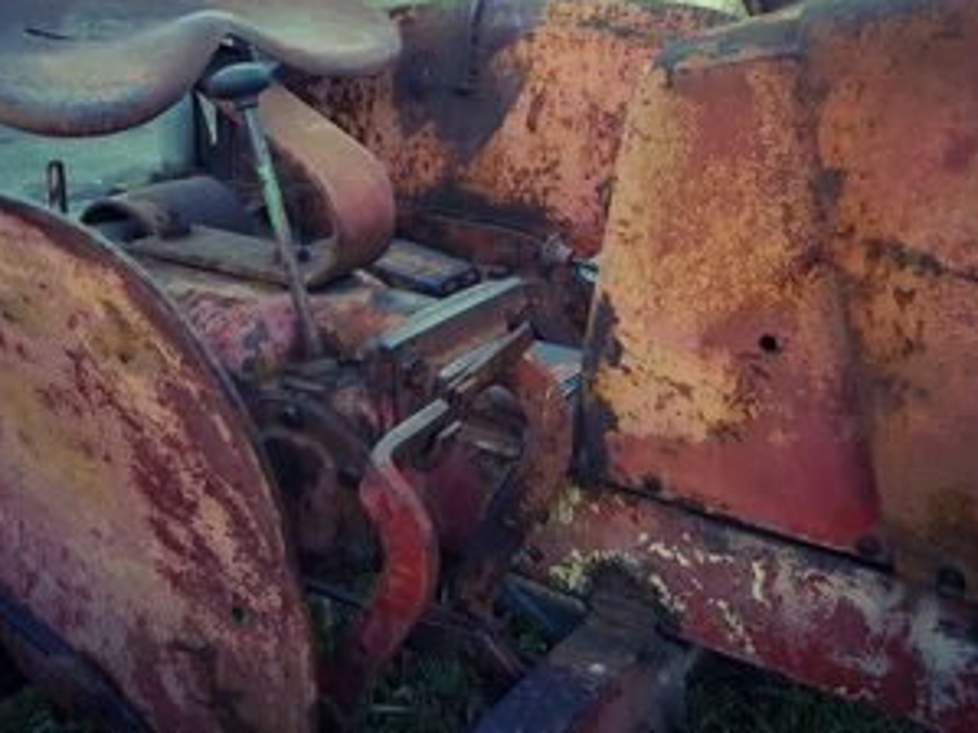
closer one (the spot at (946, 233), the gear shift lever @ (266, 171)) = spot at (946, 233)
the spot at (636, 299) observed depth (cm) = 99.7
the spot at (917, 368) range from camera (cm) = 90.4
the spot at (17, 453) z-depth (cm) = 107.3
